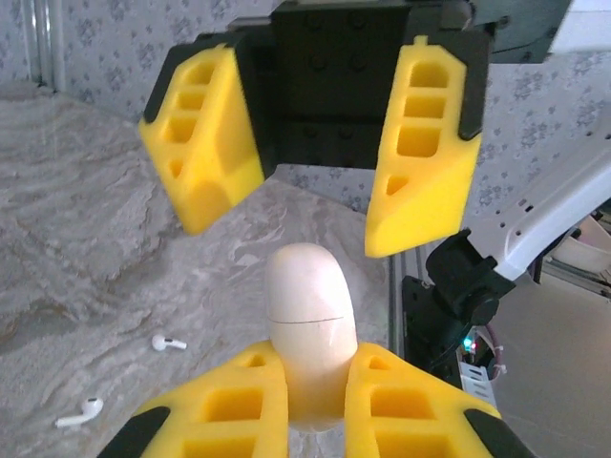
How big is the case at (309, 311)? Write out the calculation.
Physical span ≈ 4.3 cm
Edges: (300, 242), (326, 425)
Span in the image = √((326 − 300)² + (425 − 242)²) = 185 px
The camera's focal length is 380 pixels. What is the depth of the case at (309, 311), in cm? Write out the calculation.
Distance from the camera = focal length × physical span / span in the image = 380 × 4.3 / 185 = 8.8 cm
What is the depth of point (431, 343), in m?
0.468
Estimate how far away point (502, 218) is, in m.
0.394
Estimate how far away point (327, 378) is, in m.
0.081
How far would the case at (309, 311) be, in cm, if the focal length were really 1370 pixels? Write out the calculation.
Distance from the camera = focal length × physical span / span in the image = 1370 × 4.3 / 185 = 31.8 cm
